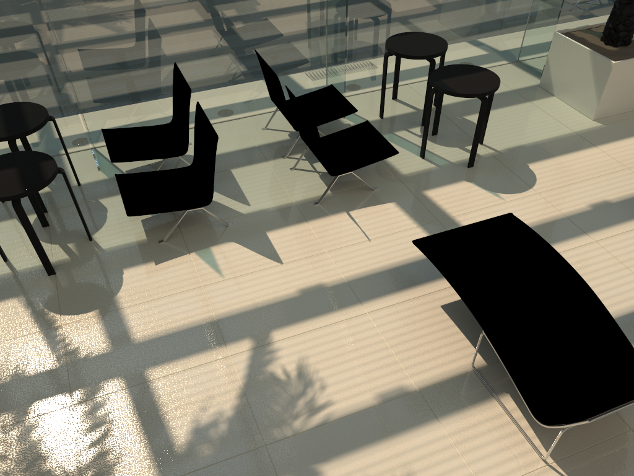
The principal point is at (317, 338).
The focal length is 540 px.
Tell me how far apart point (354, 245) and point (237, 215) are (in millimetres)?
1197

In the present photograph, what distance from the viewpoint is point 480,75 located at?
17.6ft

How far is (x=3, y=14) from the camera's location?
490 centimetres

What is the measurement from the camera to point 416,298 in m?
4.39

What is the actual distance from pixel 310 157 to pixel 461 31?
9.23 feet

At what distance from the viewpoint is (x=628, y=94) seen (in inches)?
245

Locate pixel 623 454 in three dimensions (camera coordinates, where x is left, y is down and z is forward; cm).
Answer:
(-195, 74, 344)

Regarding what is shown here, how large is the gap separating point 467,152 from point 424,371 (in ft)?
10.2

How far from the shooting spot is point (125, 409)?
372cm

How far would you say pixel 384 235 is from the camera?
4.94 metres

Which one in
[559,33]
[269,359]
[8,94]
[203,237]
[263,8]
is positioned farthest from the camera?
[559,33]

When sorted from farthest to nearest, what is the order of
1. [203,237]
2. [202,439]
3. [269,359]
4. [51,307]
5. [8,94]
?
[8,94]
[203,237]
[51,307]
[269,359]
[202,439]

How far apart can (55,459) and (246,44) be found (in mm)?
4744

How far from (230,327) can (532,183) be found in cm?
345

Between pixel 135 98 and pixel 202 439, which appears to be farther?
pixel 135 98

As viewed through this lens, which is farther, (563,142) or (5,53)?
(563,142)

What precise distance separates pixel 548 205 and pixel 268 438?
361 cm

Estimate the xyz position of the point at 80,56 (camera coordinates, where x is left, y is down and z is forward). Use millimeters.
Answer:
(2352, -2796, 5361)

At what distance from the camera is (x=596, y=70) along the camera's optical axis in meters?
6.04

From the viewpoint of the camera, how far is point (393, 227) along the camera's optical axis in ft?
16.5

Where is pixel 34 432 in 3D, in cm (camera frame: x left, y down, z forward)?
(188, 63, 360)

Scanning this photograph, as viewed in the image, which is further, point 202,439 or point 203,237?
point 203,237

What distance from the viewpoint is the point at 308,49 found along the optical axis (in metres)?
6.18
